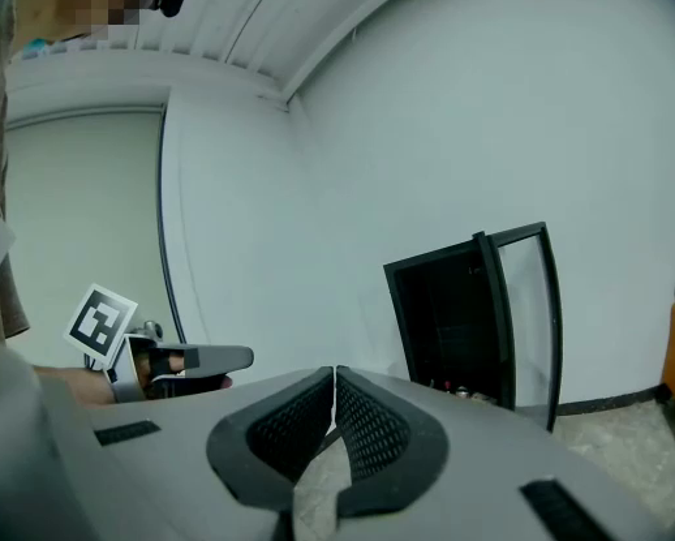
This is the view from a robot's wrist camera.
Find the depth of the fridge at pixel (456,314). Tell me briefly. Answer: In camera coordinates, the fridge at pixel (456,314) has a depth of 85.2 cm.
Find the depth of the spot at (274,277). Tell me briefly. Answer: In camera coordinates, the spot at (274,277) has a depth of 110.4 cm.
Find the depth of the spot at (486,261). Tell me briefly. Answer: In camera coordinates, the spot at (486,261) has a depth of 48.2 cm.
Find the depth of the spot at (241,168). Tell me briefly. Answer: In camera coordinates, the spot at (241,168) has a depth of 109.0 cm.
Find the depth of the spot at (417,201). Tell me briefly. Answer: In camera coordinates, the spot at (417,201) has a depth of 98.9 cm.
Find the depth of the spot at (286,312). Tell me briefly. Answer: In camera coordinates, the spot at (286,312) has a depth of 110.6 cm.
